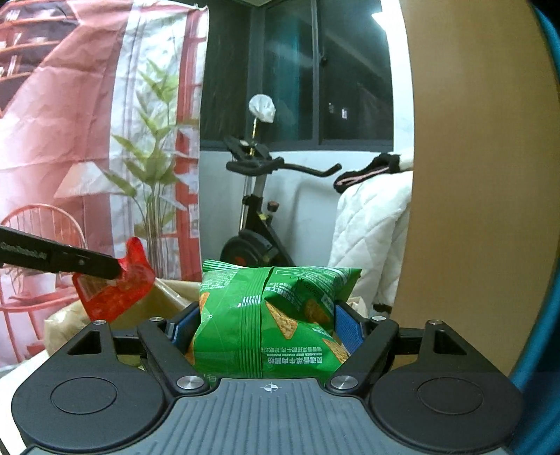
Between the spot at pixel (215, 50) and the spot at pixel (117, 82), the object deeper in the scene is the spot at pixel (215, 50).
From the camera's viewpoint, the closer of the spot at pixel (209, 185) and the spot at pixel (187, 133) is the spot at pixel (187, 133).
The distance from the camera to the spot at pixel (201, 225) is 153.5 centimeters.
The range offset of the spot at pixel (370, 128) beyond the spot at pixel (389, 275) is 52.2 centimeters.
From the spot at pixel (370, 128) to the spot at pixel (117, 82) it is 117.9 centimeters.
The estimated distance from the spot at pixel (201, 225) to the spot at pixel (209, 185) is 24.5 centimeters.
